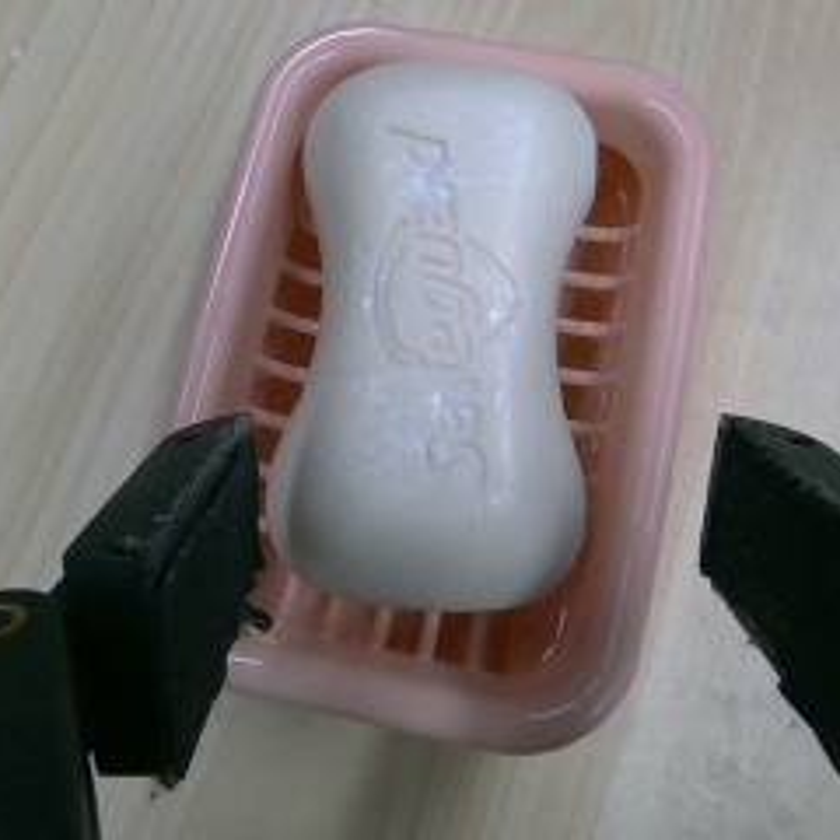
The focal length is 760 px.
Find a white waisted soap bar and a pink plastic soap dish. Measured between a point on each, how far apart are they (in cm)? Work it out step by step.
White waisted soap bar: at (425, 484), depth: about 11.0 cm
Pink plastic soap dish: at (495, 680), depth: about 12.5 cm
Gap in the image plane: about 3.6 cm
Depth gap = 12.5 - 11.0 = 1.5 cm
Total distance = sqrt(gap in the image plane^2 + depth gap^2) = sqrt(3.6^2 + 1.5^2) = 3.9 cm
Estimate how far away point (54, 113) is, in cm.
17.7
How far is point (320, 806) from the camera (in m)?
0.149
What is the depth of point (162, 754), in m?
0.071
